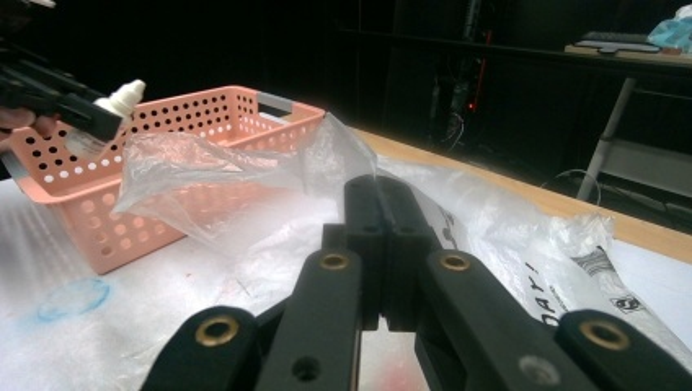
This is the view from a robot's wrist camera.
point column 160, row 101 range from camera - 18.9 inches
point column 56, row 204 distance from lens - 10.0 inches
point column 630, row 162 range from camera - 54.1 inches
